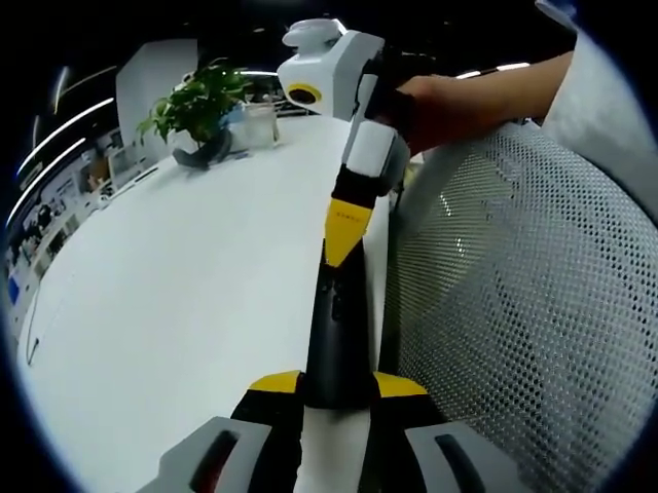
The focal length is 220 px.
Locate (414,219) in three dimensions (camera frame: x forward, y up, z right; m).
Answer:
(0.201, 0.044, 0.072)

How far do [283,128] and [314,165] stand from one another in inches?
23.11

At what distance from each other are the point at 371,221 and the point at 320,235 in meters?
0.06

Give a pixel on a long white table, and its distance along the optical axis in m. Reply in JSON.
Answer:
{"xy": [175, 309], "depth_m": 0.152}

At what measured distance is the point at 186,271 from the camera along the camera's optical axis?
0.610 feet

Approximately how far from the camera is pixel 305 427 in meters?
0.10

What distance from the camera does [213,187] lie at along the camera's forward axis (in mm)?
339

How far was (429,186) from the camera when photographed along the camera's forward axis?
0.19 meters

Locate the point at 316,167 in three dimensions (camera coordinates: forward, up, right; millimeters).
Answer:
(374, 178, -46)

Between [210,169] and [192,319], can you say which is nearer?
[192,319]

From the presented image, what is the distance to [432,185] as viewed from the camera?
0.19m

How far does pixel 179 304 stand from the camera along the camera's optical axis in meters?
0.16

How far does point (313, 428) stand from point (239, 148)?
0.66 metres

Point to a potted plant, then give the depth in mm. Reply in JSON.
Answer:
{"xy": [195, 113], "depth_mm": 386}

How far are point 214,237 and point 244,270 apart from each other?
0.264 feet

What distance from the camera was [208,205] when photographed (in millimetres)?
286

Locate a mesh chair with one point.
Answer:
(514,309)

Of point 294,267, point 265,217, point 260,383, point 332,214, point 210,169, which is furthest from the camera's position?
point 210,169

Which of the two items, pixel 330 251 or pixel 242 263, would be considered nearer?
pixel 330 251

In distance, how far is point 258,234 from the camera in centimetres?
22.7
